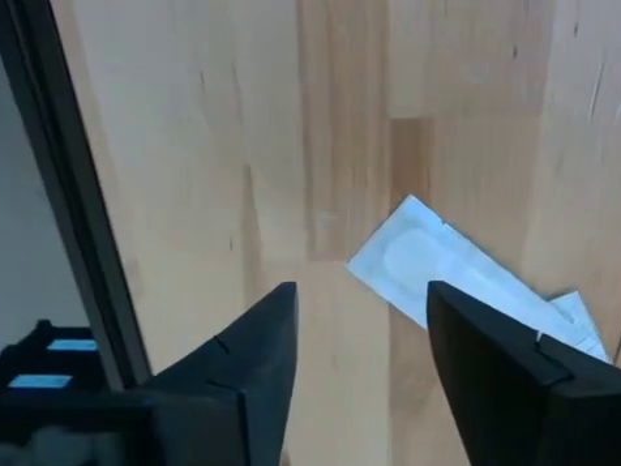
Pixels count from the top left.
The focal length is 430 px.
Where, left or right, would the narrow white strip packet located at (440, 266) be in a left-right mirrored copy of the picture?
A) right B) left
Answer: B)
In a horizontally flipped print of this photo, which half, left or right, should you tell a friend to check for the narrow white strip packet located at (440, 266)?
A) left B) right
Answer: A)
